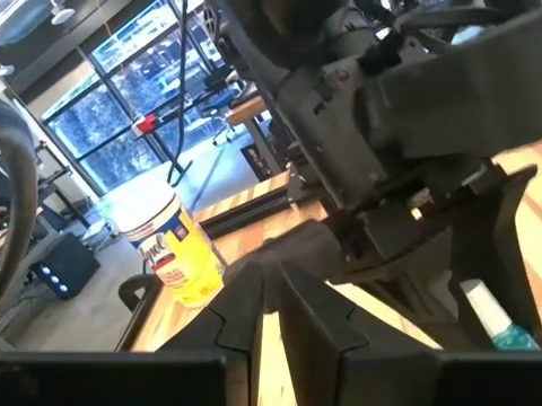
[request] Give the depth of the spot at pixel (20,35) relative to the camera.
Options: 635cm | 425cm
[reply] 425cm
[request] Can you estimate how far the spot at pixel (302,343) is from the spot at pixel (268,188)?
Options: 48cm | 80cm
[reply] 80cm
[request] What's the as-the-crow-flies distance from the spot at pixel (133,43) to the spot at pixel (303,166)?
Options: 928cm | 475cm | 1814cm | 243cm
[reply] 475cm
